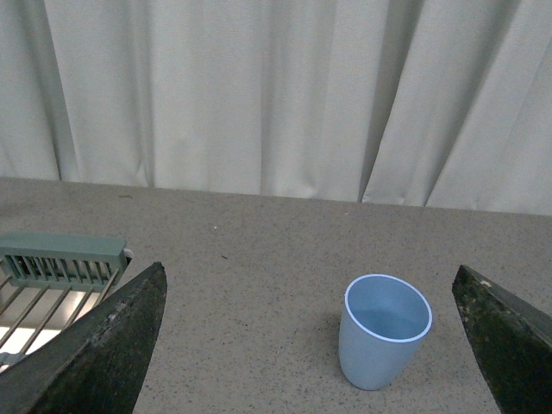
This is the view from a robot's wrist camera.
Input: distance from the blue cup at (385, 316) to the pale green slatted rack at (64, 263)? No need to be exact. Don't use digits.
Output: forty-three centimetres
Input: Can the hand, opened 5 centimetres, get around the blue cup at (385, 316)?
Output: no
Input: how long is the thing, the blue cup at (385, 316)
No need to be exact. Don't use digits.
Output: eleven centimetres
